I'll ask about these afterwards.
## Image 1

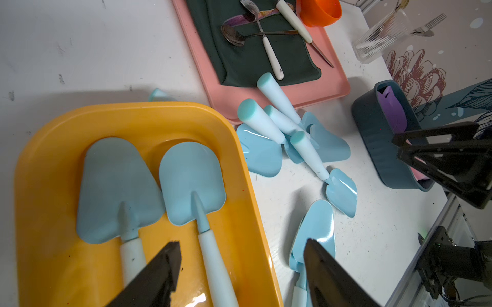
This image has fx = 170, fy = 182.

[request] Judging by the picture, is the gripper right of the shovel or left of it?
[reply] right
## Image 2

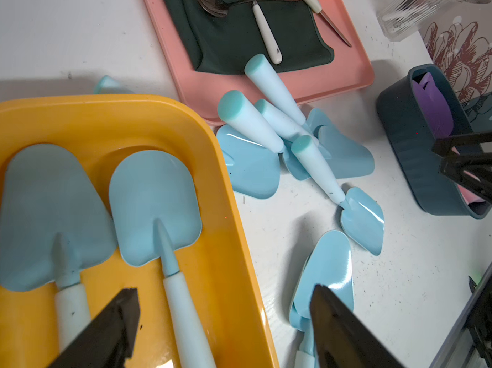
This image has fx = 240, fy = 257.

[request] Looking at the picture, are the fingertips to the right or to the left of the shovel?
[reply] right
